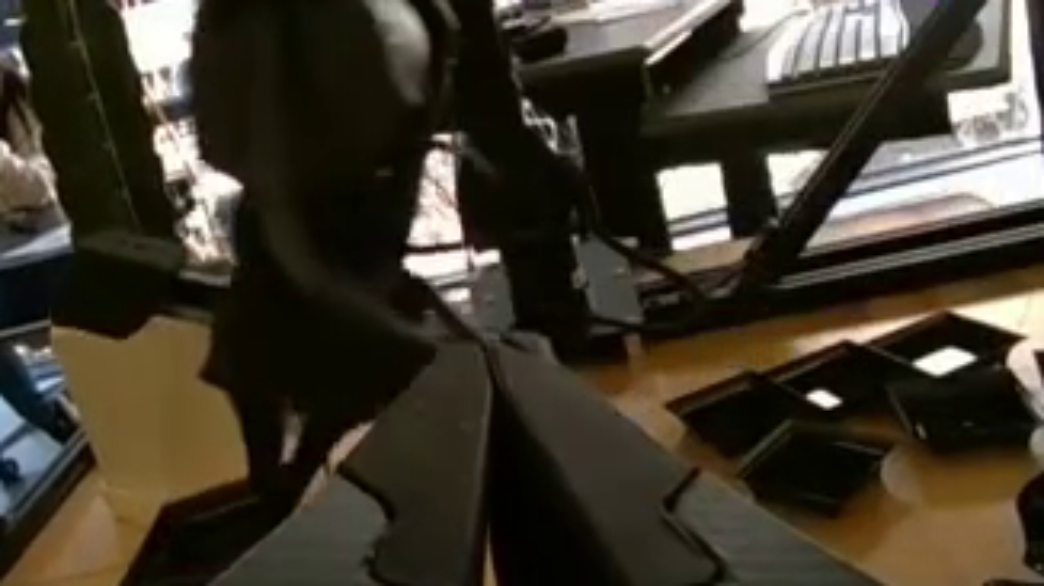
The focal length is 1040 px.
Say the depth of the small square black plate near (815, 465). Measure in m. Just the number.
0.526

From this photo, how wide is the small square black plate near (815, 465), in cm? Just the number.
6.0

